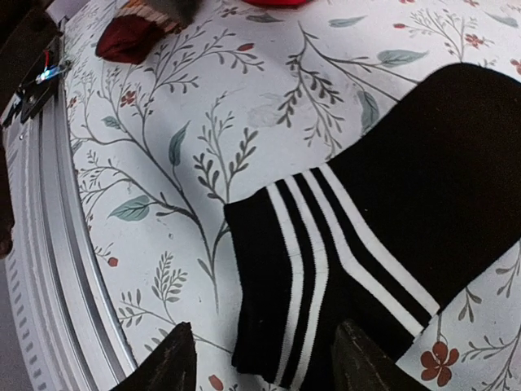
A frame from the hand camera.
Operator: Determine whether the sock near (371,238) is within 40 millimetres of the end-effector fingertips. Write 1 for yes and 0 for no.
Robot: 0
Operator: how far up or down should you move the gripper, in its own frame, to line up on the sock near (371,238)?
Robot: 28 millimetres up
